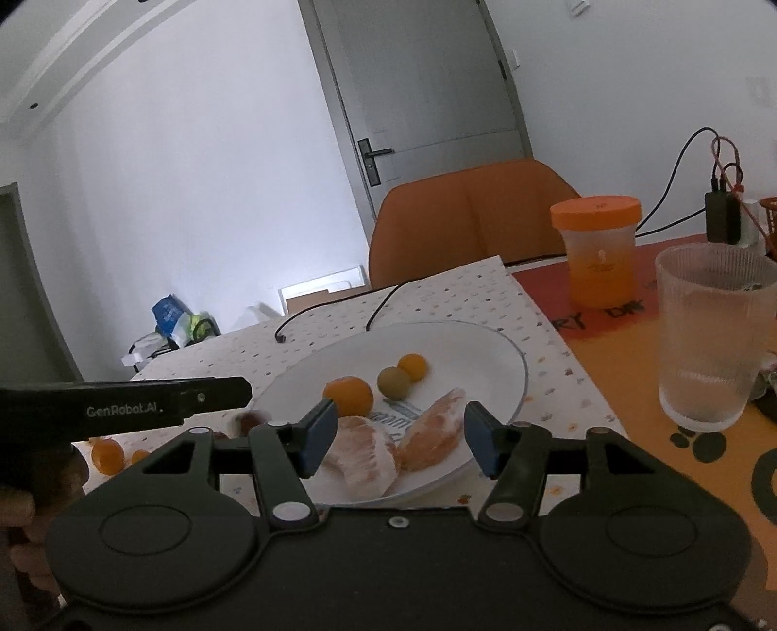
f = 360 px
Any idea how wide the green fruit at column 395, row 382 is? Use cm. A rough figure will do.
3
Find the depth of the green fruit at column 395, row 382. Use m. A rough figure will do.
0.28
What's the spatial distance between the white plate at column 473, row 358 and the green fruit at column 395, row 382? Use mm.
64
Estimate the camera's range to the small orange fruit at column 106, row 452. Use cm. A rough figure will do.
26
